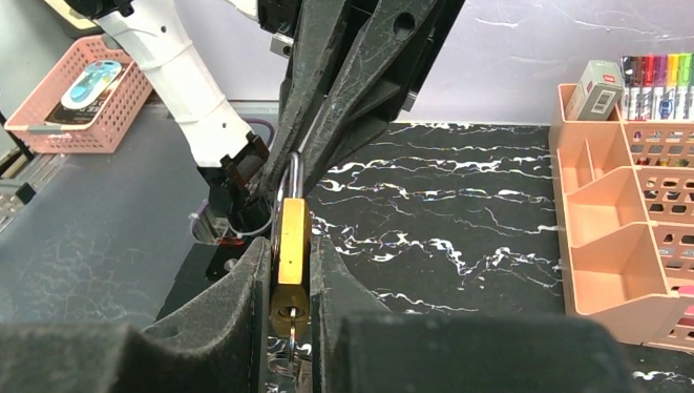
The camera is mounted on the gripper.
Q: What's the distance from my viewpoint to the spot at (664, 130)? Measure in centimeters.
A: 55.8 cm
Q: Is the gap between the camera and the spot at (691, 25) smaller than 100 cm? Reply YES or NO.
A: YES
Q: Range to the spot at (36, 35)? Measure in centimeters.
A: 220.3 cm
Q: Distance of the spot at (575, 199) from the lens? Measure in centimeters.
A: 55.8 cm
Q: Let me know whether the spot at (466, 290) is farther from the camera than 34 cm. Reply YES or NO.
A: YES
